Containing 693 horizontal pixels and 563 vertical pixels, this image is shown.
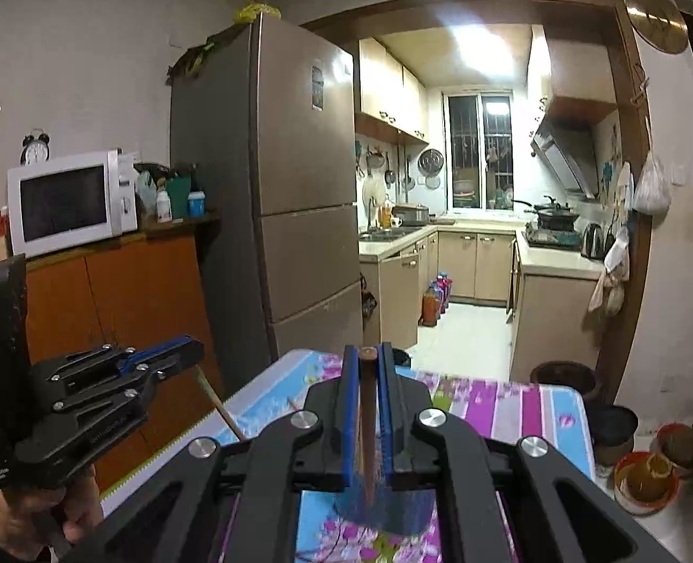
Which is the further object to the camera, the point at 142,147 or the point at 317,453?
the point at 142,147

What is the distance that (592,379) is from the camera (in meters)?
1.24

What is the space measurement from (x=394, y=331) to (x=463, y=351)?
1.982 feet

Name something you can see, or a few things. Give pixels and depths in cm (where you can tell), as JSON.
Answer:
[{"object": "orange cabinet", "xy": [115, 298], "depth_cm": 78.5}, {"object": "microwave", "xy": [67, 202]}, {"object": "fridge", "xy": [281, 202], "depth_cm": 101.9}]

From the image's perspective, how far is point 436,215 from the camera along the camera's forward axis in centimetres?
343.2

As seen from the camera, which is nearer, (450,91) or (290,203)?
(290,203)

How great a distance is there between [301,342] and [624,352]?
1448 millimetres

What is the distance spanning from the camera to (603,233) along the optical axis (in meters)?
1.46

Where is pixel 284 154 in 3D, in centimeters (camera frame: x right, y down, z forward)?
(-20.5, -40.7, 99.4)

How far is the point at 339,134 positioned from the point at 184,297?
2.803ft

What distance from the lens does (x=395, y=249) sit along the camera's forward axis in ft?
6.98

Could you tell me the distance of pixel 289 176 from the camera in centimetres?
102.9

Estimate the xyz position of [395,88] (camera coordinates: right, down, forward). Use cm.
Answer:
(37.0, -155.1, 229.4)

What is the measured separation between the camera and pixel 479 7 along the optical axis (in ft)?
3.36

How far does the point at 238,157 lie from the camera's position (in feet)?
3.16

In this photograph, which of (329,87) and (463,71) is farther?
(463,71)

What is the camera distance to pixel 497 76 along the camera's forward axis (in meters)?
2.54

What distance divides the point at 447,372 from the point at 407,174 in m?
2.30
